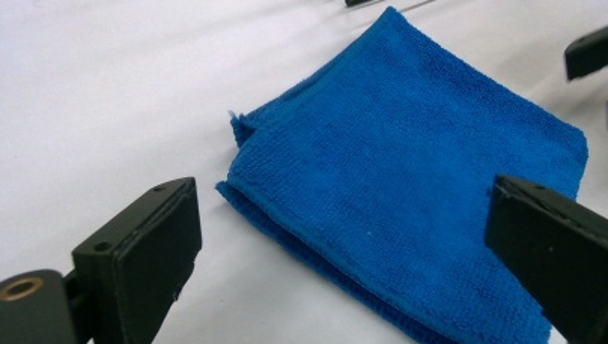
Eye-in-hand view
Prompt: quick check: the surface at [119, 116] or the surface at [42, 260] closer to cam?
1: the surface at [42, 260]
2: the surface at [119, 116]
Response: 1

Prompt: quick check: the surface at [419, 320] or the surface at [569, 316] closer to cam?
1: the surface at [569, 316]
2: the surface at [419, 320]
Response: 1

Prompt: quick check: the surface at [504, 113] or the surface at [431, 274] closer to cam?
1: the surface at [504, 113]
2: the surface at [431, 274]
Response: 2

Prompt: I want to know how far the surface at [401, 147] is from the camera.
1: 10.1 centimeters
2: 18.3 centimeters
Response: 2

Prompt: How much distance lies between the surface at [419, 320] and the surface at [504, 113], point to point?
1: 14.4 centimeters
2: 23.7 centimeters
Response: 1

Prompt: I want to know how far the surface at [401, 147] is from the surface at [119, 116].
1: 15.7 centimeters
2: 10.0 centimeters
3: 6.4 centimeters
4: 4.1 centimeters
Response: 1

